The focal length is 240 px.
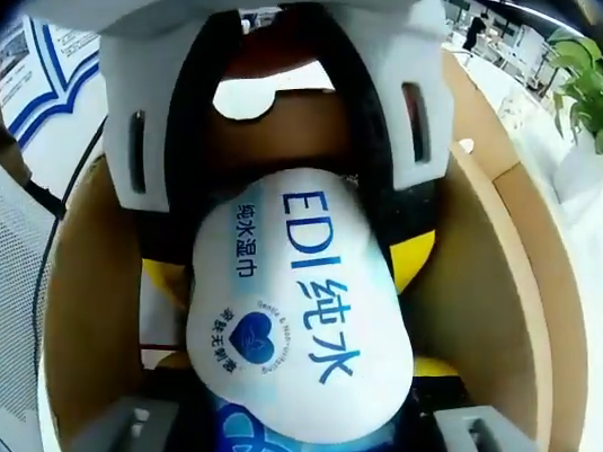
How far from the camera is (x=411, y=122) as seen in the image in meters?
0.063

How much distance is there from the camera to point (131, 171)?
0.063 meters

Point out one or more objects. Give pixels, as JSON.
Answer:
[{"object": "box walls", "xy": [510, 291]}]

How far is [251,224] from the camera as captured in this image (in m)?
0.089

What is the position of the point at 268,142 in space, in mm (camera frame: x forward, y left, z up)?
(111, 16, 41)

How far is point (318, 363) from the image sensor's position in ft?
0.203

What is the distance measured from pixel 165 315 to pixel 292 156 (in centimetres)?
10.7

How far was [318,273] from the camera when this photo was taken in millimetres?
78

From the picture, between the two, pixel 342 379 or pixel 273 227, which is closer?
pixel 342 379

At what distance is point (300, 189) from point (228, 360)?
0.070 metres

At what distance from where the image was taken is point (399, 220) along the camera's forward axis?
79 millimetres

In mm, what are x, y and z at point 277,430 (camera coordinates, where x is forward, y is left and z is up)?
(52, 8, -62)

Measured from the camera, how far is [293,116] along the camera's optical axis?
0.101 meters

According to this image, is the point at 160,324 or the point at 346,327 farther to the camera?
the point at 160,324

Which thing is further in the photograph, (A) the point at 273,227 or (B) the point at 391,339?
(A) the point at 273,227

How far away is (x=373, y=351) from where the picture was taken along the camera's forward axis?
65 mm

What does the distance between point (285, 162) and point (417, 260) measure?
0.264ft

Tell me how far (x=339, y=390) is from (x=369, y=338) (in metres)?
0.019
